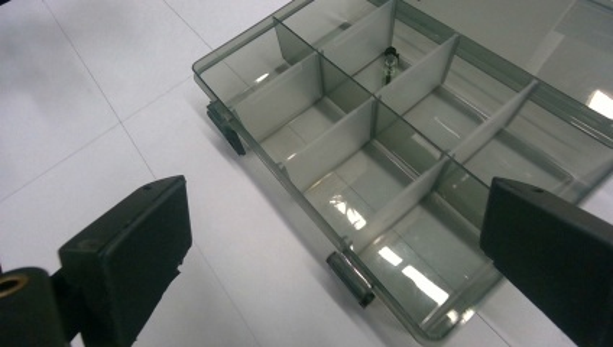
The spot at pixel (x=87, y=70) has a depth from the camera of 27.0 cm.
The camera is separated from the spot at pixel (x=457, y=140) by 19.1 cm.
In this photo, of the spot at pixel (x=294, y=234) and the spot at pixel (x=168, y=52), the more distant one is the spot at pixel (x=168, y=52).
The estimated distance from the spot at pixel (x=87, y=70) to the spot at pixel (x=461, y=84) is 30.1 cm.
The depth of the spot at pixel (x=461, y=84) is 20.7 cm.
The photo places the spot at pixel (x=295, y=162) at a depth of 15.7 cm.
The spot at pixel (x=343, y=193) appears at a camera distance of 18.6 cm.
